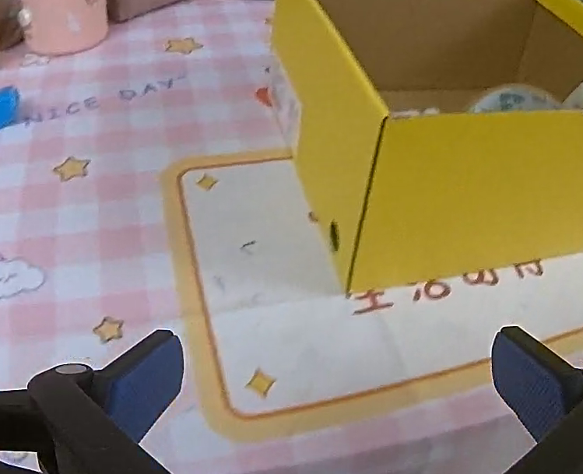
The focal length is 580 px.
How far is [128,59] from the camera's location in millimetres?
510

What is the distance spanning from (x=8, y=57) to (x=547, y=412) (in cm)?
55.9

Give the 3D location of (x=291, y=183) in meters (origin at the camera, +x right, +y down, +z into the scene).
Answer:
(0.000, -0.037, 0.397)

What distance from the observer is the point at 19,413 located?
8.8 cm

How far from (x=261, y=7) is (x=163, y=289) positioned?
413 millimetres

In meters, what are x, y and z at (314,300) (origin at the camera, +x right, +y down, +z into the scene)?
(0.012, 0.035, 0.326)

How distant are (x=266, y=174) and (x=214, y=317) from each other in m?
0.128

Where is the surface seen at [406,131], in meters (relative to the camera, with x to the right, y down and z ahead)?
(0.051, -0.047, 0.254)

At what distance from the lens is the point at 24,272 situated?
32.1cm

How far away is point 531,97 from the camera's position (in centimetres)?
38.9

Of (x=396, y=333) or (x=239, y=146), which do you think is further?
(x=239, y=146)

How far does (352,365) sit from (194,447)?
9.2 centimetres

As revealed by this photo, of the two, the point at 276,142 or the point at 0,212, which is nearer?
the point at 0,212

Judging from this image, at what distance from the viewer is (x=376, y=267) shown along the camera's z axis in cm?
32.0

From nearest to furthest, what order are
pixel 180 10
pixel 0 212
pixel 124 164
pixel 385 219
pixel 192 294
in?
pixel 385 219, pixel 192 294, pixel 0 212, pixel 124 164, pixel 180 10

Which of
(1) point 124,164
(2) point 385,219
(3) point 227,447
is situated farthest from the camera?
(1) point 124,164

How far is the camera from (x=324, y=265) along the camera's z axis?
345mm

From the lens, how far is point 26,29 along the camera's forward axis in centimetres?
49.8

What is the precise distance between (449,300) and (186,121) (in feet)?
0.796

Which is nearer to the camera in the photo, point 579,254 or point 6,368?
point 6,368

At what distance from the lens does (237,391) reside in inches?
11.06

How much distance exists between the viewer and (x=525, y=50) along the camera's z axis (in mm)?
492

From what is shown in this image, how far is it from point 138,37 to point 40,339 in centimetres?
35.9
